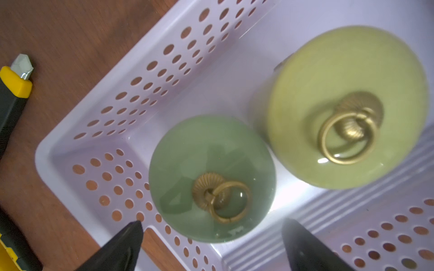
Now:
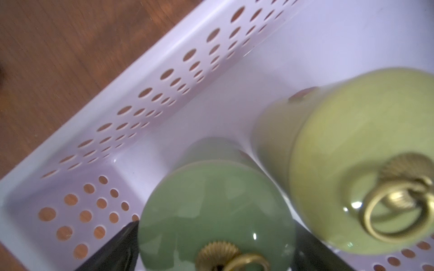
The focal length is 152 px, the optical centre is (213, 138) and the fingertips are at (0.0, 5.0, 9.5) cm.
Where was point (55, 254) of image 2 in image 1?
[86, 198]
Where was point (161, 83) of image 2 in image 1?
[164, 58]
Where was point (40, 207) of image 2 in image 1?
[74, 163]
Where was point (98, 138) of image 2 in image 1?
[116, 107]
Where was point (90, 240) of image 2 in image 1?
[111, 194]
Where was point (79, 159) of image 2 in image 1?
[101, 127]
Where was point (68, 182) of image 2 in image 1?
[93, 148]
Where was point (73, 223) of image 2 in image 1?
[97, 180]
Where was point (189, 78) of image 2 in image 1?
[188, 57]
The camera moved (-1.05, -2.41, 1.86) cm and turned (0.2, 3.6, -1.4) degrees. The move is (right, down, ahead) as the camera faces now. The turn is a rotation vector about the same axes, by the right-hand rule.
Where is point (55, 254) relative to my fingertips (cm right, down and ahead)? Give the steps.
In image 1: (86, 198)
Lens distortion: small
Without the rotation = (86, 198) rotated by (-0.2, -3.6, 1.4) degrees = (67, 199)
Disparity in y = 199 - 254 = -55 px
Pixels from centre = 199 - 138 = 61 px
Depth = (focal length × move down - pixels from centre × move ahead) / disparity = (152 × (-2.41) - 61 × 1.86) / (-55) = (-366.32 - 113.46) / (-55) = -479.78 / (-55) = 8.7 cm
Right of the camera ≈ -9.1 cm
Down from the camera ≈ 6.2 cm
Offset = (right, down, depth) - fingertips = (-9.1, 6.2, 8.7) - (0.0, 5.0, 9.5) = (-9.1, 1.2, -0.8) cm
Would the fingertips close on that exact spot? no
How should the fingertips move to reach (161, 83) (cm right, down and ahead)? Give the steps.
In image 1: (164, 58)
Lens distortion: small
Without the rotation = (164, 58) rotated by (-0.2, -3.6, 1.4) degrees = (155, 56)
Disparity in y = 56 - 83 = -27 px
Pixels from centre = 56 - 138 = -82 px
Depth = (focal length × move down - pixels from centre × move ahead) / disparity = (152 × (-2.41) - (-82) × 1.86) / (-27) = (-366.32 - (-152.52)) / (-27) = -213.8 / (-27) = 7.9 cm
Right of the camera ≈ -2.7 cm
Down from the camera ≈ -2.7 cm
Offset = (right, down, depth) - fingertips = (-2.7, -2.7, 7.9) - (0.0, 5.0, 9.5) = (-2.7, -7.7, -1.6) cm
Would the fingertips close on that exact spot? no
